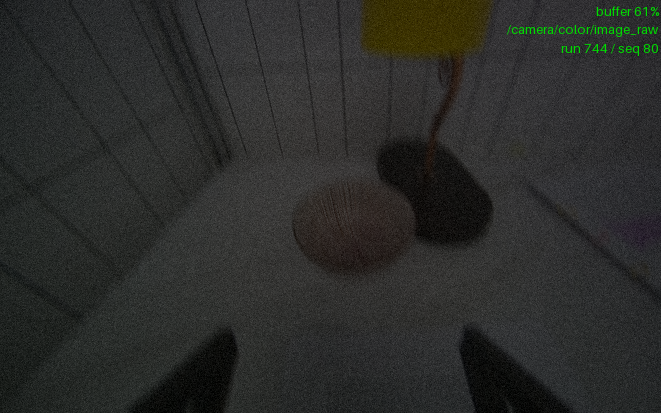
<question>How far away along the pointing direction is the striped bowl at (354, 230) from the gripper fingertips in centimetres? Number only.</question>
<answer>14.8</answer>
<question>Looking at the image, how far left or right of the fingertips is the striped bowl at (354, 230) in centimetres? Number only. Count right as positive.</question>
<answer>1.3</answer>
